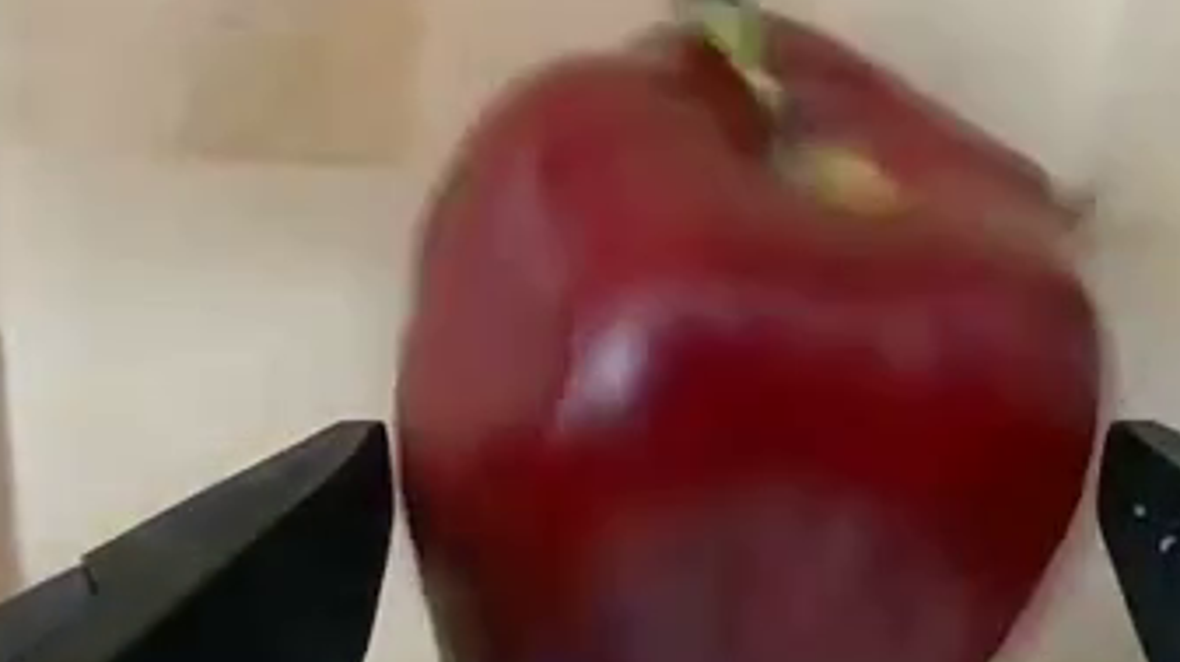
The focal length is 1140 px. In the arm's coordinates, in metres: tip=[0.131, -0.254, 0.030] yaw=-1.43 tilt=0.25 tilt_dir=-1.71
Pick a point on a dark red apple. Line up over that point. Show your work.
Dark red apple: pixel (737, 432)
Going straight down, the gripper lands at: (649, 288)
Gap right in the picture ≈ -0.008 m (measured in the arm's xy plane; from this camera angle, the point appears right of the landing spot)
Gap up in the picture ≈ 0.016 m (measured in the arm's xy plane; from this camera angle, the point appears below the landing spot)
Picture right, in the arm's axes = (cos(yaw), sin(yaw)) = (cos(-1.43), sin(-1.43)) = (0.140, -0.990)
Picture up, in the arm's axes = (-sin(yaw), cos(yaw)) = (0.990, 0.140)
Move = gap right * picture right + gap up * picture up = -0.008 * (0.140, -0.990) + 0.016 * (0.990, 0.140) = (0.015, 0.010) m
Goal = tip + move = (0.131, -0.254) + (0.015, 0.010) = (0.146, -0.244) m
Length of the move = sqrt(0.015^2 + 0.010^2) = 0.018 m
Lined up already (within 0.02 m)? 0.018 < 0.02, so yes
